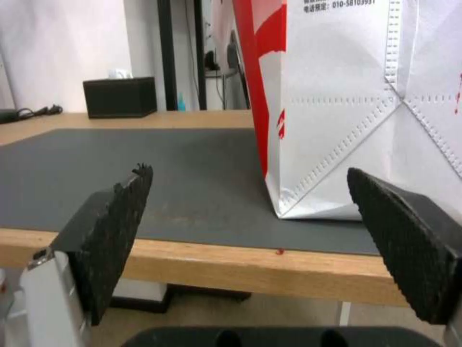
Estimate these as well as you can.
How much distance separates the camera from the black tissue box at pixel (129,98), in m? 0.77 meters.
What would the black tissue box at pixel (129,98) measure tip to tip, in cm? 23 centimeters.
